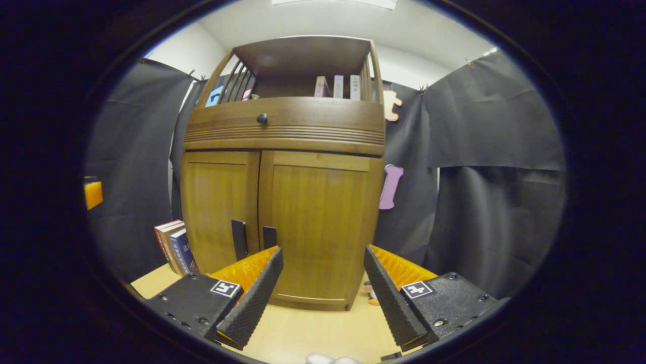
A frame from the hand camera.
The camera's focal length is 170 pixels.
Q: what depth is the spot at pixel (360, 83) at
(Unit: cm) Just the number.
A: 57.0
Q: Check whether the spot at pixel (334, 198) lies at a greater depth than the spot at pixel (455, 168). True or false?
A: False.
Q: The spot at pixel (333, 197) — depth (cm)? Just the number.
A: 35.5
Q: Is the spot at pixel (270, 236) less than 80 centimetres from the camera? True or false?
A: True.
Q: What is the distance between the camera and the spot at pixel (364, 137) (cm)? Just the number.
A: 34.2
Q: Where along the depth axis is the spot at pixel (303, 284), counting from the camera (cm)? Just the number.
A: 39.2
